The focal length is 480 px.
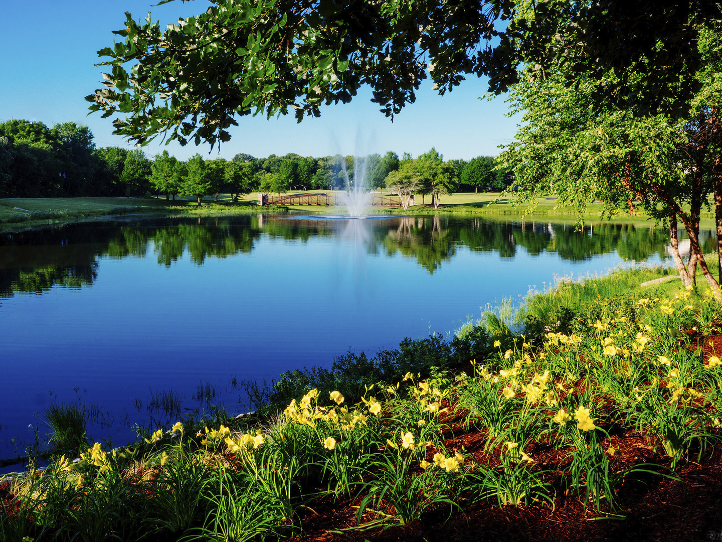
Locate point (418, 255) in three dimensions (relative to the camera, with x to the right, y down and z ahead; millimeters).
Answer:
(3220, -878, 26656)

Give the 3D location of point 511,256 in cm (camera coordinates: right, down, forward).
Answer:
(804, -77, 2567)

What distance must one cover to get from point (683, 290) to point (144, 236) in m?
36.4

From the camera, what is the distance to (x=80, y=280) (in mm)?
19219

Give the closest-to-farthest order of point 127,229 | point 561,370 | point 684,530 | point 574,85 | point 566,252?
point 684,530
point 561,370
point 574,85
point 566,252
point 127,229

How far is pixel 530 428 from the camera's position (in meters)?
4.03

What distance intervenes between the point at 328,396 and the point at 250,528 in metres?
3.42

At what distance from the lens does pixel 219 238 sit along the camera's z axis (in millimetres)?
36344

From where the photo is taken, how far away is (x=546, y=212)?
67688mm

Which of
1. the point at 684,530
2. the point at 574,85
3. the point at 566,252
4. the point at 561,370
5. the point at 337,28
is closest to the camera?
the point at 684,530

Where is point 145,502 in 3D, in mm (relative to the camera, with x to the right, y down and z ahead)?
(-1477, 1580, 3281)

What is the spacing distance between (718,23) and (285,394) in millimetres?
7667

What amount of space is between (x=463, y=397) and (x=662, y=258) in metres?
23.8

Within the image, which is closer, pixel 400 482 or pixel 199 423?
pixel 400 482

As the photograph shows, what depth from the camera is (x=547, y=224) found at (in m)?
49.4

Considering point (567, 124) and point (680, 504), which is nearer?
point (680, 504)

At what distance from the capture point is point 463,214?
70.6 m

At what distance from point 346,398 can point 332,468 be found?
293cm

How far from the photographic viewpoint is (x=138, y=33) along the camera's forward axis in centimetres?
356

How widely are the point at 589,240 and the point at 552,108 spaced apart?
24.7 metres

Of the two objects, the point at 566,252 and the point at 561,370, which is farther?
the point at 566,252

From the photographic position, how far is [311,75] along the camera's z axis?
14.7 feet

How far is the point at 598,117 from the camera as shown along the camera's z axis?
10039 mm
